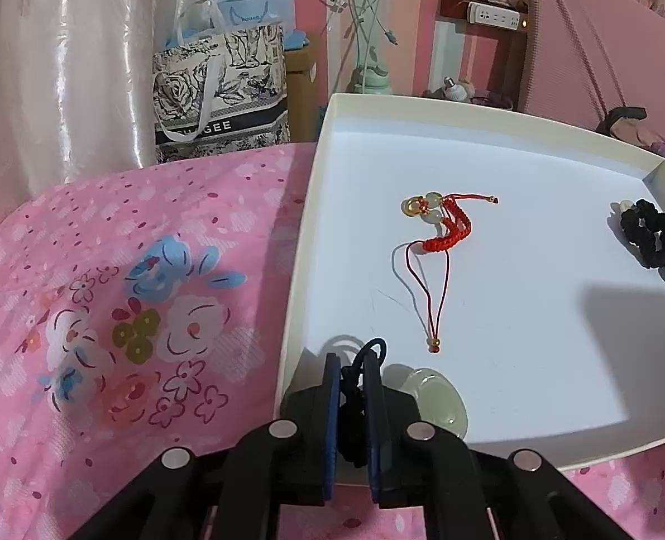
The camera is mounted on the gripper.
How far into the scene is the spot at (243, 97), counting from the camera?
49.8 centimeters
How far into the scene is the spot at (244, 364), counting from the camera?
14.1 centimeters
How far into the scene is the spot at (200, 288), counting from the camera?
16.5 centimeters
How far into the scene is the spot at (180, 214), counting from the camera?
18.4 centimeters
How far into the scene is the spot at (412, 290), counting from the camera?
16.4 centimeters
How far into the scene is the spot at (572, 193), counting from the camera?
21.3 centimeters
